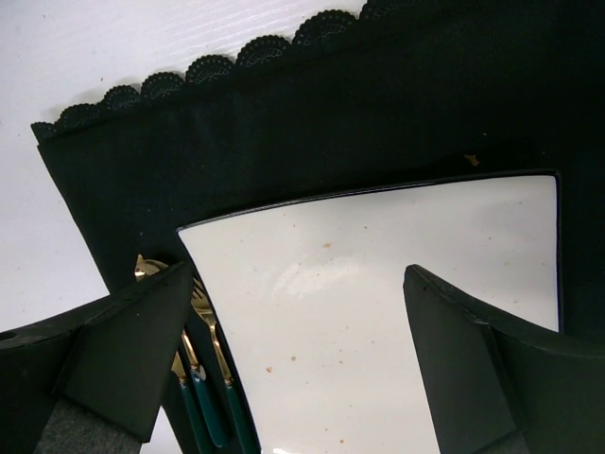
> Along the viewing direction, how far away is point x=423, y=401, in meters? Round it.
0.25m.
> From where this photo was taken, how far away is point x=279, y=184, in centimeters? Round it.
23cm.
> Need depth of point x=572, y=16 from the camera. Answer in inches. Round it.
6in.
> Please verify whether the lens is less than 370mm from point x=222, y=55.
Yes.
